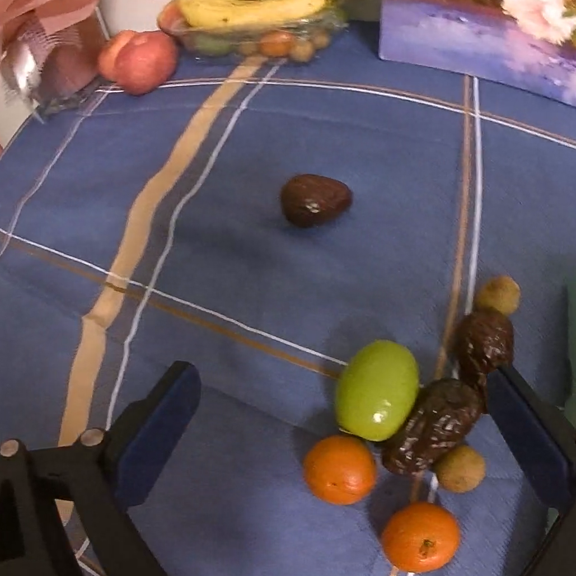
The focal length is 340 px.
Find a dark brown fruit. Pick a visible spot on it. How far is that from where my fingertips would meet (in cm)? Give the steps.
Where the fingertips would meet: at (338, 352), depth ≈ 13.1 cm
Dark brown fruit: at (310, 198), depth ≈ 20.5 cm
Ahead = object depth − fingertip depth = 20.5 − 13.1 = 7.4 cm
Right of the fingertips ≈ -1.7 cm
Down from the fingertips ≈ -7.3 cm
Distance = √(ahead² + right² + down²) = √(7.4² + (-1.7)² + (-7.3)²) = 10.5 cm
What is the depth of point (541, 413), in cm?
7.2
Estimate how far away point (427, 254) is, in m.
0.21
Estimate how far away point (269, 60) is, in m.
0.32
